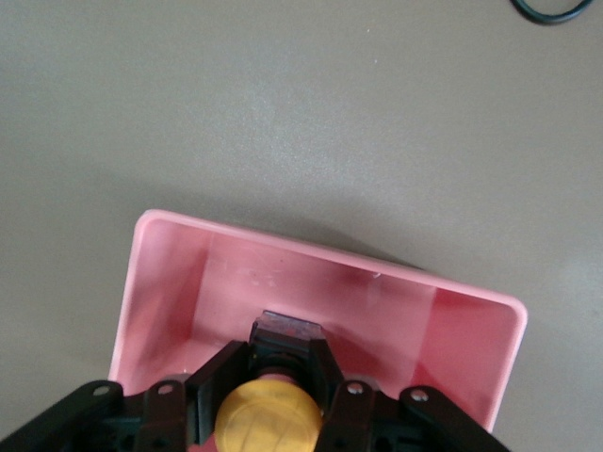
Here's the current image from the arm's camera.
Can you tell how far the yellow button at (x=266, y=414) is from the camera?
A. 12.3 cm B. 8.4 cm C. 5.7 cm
A.
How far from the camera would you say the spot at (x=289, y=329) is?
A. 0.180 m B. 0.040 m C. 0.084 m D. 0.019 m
A.
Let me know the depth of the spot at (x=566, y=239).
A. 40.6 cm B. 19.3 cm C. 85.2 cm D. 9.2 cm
B.
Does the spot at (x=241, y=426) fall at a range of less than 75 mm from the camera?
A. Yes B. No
B.
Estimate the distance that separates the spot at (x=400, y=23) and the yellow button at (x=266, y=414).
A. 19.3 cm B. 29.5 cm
A.
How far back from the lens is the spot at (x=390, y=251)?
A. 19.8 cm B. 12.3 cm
A.
